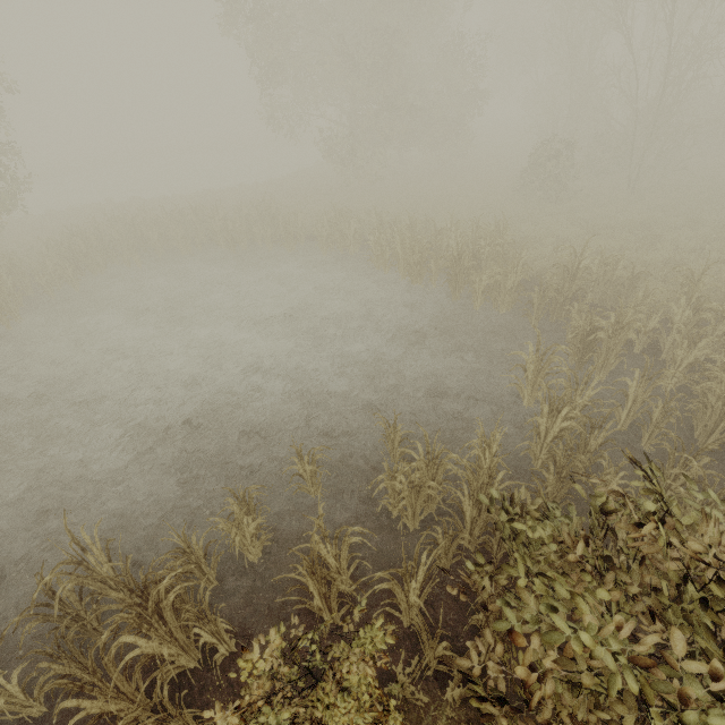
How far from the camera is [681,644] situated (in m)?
2.03

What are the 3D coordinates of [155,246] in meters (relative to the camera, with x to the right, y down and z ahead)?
(-10.12, -5.69, 17.75)

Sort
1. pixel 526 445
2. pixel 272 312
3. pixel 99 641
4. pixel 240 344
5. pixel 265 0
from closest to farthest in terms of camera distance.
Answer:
pixel 99 641
pixel 526 445
pixel 240 344
pixel 272 312
pixel 265 0

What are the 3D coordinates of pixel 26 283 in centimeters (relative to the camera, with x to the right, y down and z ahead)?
(-1410, -331, 1522)

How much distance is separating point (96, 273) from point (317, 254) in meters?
10.2

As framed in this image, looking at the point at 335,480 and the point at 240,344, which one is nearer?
the point at 335,480

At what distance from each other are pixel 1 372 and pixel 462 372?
13.5 meters

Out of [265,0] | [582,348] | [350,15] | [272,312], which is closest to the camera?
[582,348]

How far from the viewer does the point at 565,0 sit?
69.8 feet

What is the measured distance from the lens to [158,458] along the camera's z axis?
7.75 meters

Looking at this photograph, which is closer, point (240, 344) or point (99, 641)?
point (99, 641)

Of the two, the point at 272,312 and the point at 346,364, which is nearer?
the point at 346,364

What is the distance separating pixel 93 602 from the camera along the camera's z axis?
4988mm

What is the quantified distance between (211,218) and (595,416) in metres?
17.7

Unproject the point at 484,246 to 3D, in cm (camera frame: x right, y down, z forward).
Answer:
(403, -384, 1198)

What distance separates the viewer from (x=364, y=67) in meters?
20.8

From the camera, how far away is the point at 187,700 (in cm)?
449

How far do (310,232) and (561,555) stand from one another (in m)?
18.5

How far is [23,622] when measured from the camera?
5.38 meters

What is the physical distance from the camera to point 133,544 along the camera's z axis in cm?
622

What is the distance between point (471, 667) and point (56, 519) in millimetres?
7449

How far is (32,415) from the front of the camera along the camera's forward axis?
923 cm
